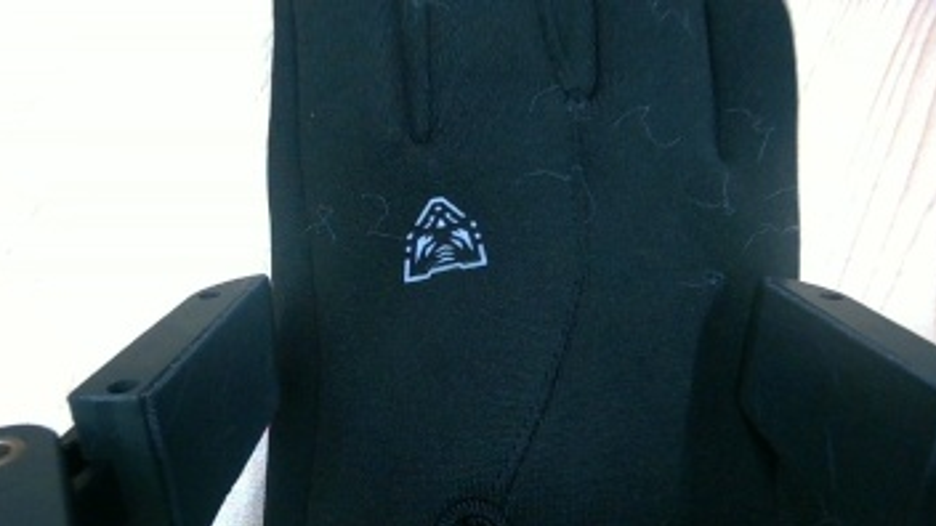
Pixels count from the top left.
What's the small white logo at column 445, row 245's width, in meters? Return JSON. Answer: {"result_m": 0.013}
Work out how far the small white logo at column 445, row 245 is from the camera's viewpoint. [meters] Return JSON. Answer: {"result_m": 0.106}
